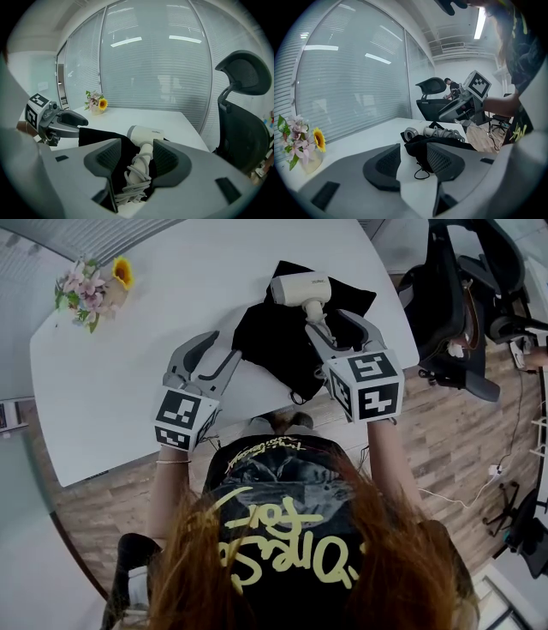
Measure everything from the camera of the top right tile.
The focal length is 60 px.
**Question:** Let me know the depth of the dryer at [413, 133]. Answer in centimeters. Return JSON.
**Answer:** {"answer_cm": 23.6}

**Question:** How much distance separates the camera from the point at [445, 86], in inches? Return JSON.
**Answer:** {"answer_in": 20.1}

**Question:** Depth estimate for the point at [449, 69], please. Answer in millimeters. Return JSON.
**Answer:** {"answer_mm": 2260}

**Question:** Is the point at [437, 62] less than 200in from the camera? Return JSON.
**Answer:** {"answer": true}

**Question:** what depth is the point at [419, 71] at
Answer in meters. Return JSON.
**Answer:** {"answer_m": 1.204}

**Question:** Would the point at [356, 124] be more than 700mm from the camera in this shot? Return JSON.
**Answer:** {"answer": false}

